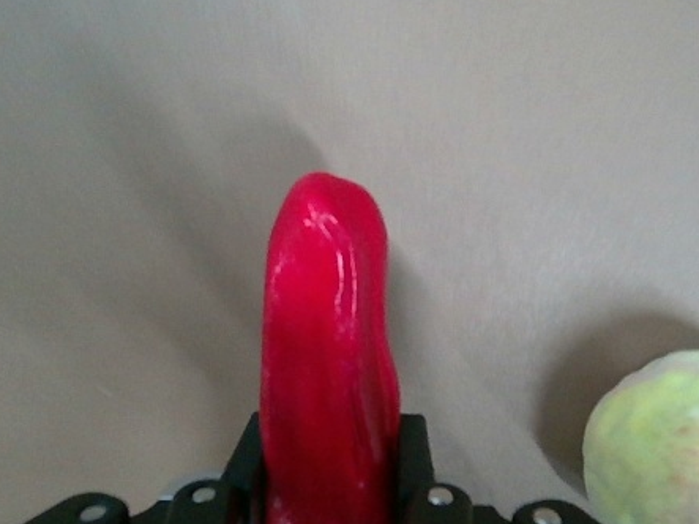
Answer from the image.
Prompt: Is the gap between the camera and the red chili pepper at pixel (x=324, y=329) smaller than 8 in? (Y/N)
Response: Y

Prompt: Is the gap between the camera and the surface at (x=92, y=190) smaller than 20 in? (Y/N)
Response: Y

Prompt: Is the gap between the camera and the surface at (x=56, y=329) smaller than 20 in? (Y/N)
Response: Y

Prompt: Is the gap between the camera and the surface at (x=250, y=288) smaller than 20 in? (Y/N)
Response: Y

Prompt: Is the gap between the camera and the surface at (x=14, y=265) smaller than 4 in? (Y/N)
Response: N

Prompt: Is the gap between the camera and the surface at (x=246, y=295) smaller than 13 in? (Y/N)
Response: Y

